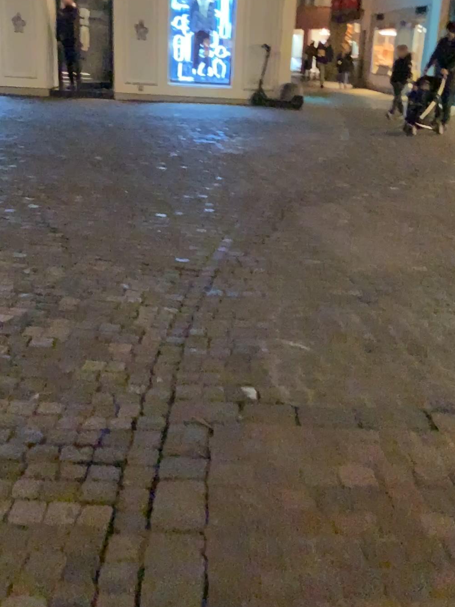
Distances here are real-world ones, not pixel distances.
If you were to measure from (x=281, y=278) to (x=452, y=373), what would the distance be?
1352mm

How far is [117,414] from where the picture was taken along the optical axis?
2.59 metres

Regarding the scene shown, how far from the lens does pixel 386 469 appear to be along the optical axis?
2.29 m

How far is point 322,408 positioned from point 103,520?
96 cm

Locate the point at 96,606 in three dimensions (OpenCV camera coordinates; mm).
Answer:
(-306, 709, 1737)

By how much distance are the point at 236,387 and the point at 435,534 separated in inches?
40.3

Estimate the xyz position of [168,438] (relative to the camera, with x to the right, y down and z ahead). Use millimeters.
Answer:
(-197, 452, 2450)

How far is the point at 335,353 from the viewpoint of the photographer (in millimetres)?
3122

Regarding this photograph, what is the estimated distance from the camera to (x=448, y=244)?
4769 millimetres

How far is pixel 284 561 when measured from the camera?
74.1 inches

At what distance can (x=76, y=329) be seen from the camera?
3.28 meters

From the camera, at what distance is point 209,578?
5.99 ft

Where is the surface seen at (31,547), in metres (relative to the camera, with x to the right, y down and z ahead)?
(-0.51, 0.63, 1.91)

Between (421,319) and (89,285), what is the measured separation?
67.1 inches

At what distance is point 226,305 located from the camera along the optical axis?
365 cm

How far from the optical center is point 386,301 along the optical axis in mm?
3723
